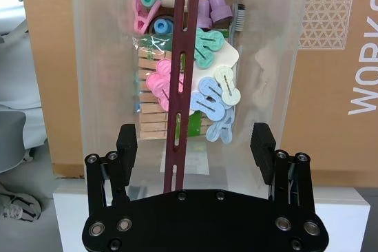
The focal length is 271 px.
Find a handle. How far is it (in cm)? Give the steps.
Pixel: (183, 42)
Edges: (171, 64), (192, 66)
Size in pixels = sqrt((192 - 171)^2 + (66 - 64)^2) = 21 px
Real size: about 1.7 cm
Depth = focal length * real size / size in pixels = 271 * 1.7 / 21 = 21.9 cm
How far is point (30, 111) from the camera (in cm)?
59.1
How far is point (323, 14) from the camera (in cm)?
35.4
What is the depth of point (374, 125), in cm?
39.2
